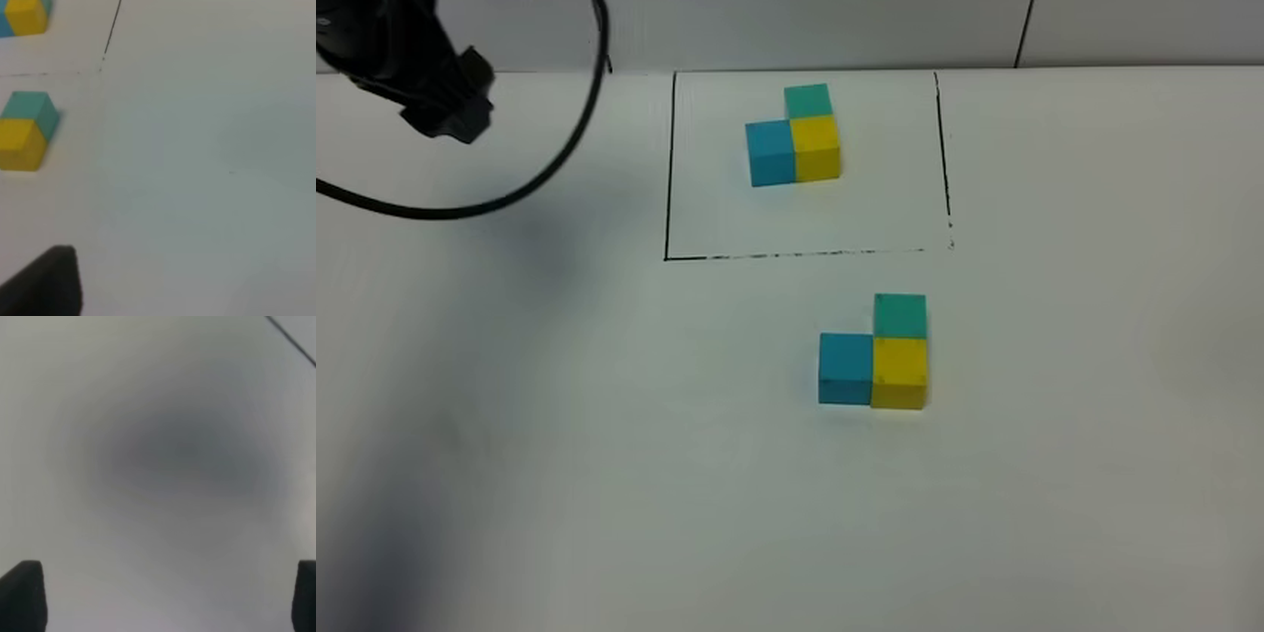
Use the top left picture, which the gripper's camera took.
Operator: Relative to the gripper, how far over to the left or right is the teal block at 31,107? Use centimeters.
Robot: My estimate is 16.0 centimeters to the left.
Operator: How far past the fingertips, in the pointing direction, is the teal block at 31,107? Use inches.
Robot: About 10.3 inches.
